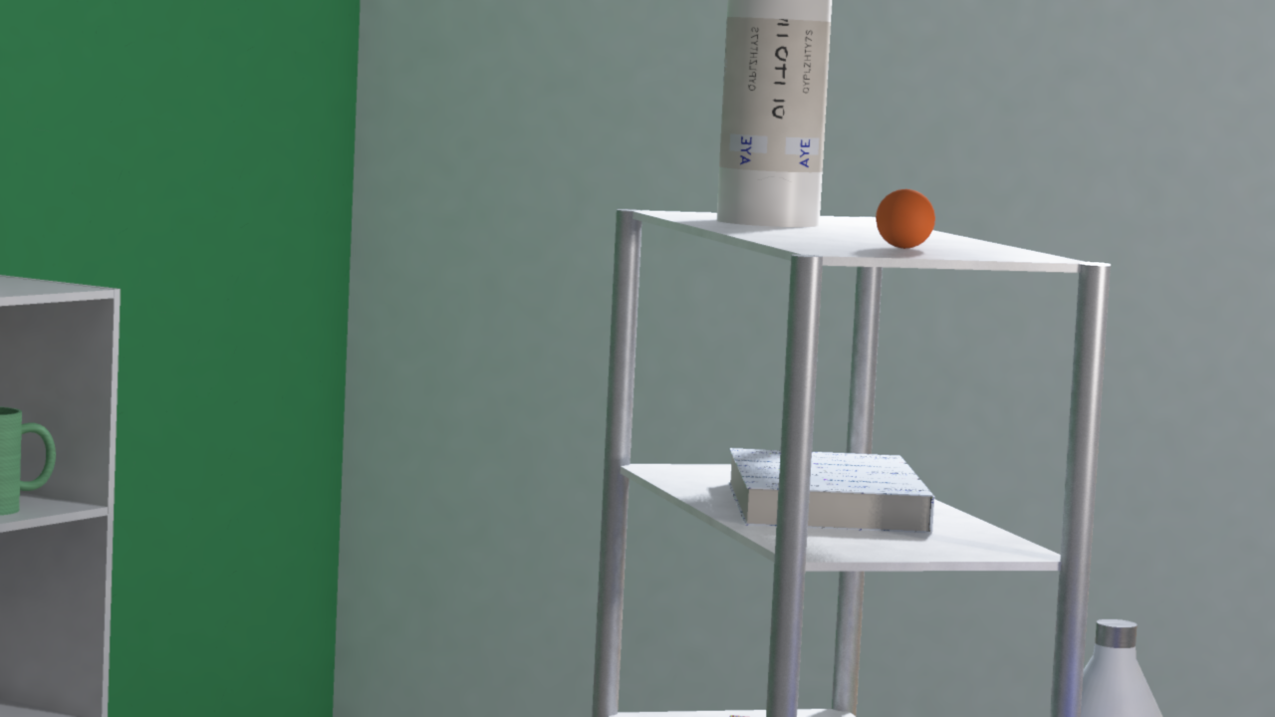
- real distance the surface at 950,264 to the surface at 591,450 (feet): 12
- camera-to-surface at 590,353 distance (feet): 18
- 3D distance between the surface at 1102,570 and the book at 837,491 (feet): 10
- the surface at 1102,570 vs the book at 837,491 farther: surface at 1102,570
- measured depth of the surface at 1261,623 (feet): 16
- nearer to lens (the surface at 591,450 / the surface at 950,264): surface at 950,264
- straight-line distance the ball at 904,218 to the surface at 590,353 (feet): 12
